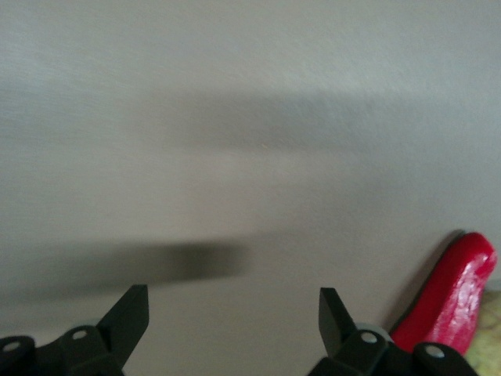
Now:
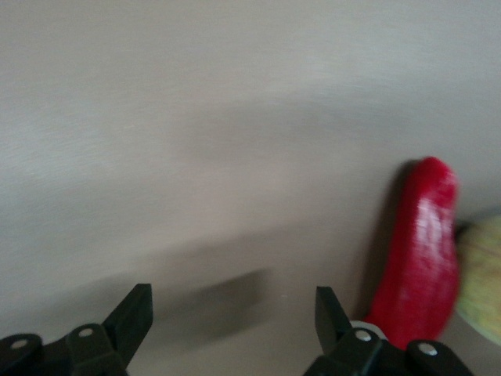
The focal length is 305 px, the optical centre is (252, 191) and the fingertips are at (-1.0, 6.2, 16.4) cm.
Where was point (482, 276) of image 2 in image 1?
[492, 337]
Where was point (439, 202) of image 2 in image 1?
[475, 272]
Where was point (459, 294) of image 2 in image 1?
[470, 346]
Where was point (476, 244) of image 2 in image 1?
[492, 311]
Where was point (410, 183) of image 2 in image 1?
[454, 249]
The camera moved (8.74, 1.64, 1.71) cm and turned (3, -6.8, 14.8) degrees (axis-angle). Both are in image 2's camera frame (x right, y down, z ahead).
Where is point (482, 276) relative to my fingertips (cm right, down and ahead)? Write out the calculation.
Match in image 1: (492, 337)
Lens distortion: small
Without the rotation = (492, 337) rotated by (-3, 6.8, -14.8) degrees = (601, 294)
Parallax in x = 601 - 482 = 119 px
Pixels from centre = 601 - 252 = 349 px
Depth = (focal length * move right - pixels from centre * move ahead) / parallax = (305 * 8.74 - 349 * 1.71) / 119 = (2665.7 - 596.79) / 119 = 2068.91 / 119 = 17.4 cm
Right of the camera ~ 13.3 cm
Down from the camera ~ 4.9 cm
From the fingertips = (right, down, depth) - fingertips = (13.3, 4.9, 17.4) - (-1.0, 6.2, 16.4) = (14.3, -1.3, 1.0) cm
Is that point where the fingertips would close? no
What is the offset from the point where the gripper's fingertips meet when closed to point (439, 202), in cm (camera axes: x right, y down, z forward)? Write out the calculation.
Match in image 1: (475, 272)
Lens distortion: small
Without the rotation = (475, 272) rotated by (-3, 6.8, -14.8) degrees = (557, 227)
Parallax in x = 557 - 439 = 118 px
Pixels from centre = 557 - 252 = 305 px
Depth = (focal length * move right - pixels from centre * move ahead) / parallax = (305 * 8.74 - 305 * 1.71) / 118 = (2665.7 - 521.55) / 118 = 2144.15 / 118 = 18.2 cm
Right of the camera = (x - centre x) * depth / focal length = (439 - 252) * 18.2 / 305 = 11.2 cm
Down from the camera = (y - centre y) * depth / focal length = (202 - 191) * 18.2 / 305 = 0.7 cm
From the fingertips = (right, down, depth) - fingertips = (11.2, 0.7, 18.2) - (-1.0, 6.2, 16.4) = (12.2, -5.5, 1.8) cm
Is that point where the fingertips would close? no
